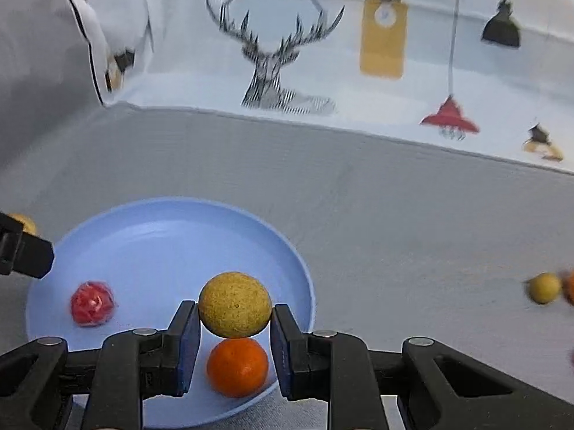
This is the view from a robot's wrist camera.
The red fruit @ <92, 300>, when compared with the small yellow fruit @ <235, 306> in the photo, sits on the left.
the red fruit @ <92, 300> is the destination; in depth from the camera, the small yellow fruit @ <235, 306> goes farther
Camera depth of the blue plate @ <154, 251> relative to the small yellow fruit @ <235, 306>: farther.
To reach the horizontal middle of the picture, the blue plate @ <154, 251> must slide right.
